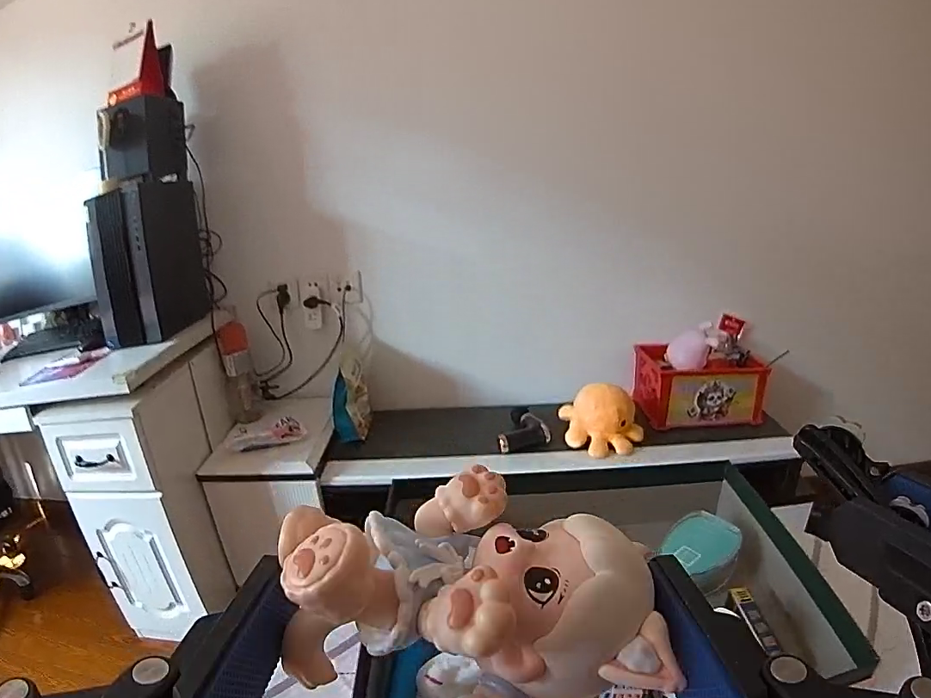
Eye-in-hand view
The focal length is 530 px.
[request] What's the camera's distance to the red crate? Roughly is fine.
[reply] 4 ft.
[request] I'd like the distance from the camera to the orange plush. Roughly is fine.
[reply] I'd say 4 ft.
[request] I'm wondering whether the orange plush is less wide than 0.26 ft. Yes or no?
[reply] no
